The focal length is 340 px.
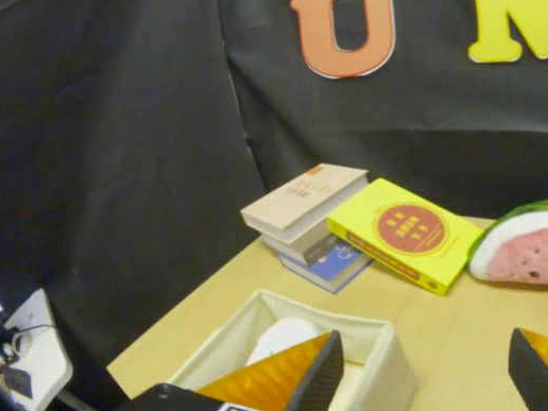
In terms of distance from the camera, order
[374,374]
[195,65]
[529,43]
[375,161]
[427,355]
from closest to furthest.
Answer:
[374,374], [427,355], [529,43], [375,161], [195,65]

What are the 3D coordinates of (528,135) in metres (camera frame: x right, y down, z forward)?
(0.524, -0.175, 0.562)

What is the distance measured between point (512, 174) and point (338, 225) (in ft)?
1.40

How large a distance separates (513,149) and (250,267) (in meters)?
0.67

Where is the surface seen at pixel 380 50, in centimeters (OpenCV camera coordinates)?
(23.0, -44.0, 73.9)

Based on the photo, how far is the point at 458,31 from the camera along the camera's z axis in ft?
1.90

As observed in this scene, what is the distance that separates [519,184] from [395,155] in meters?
0.33

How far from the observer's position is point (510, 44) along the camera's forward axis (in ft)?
1.67

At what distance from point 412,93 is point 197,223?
2.646ft

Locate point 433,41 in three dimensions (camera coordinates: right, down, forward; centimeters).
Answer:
(32.6, -43.3, 63.4)

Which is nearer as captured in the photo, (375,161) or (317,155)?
(375,161)

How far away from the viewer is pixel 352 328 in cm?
33.3

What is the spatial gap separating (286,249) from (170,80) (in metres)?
0.72

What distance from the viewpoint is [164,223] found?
1082mm

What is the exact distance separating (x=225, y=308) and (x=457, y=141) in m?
0.67

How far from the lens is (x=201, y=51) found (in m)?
1.01

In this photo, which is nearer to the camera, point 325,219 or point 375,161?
point 325,219

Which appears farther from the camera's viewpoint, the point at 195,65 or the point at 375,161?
the point at 195,65

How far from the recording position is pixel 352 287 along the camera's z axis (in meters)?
0.60

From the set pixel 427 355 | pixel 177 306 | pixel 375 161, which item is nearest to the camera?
pixel 427 355

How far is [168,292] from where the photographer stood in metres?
1.12

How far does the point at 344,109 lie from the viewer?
888 mm

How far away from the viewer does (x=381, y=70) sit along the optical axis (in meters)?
0.76
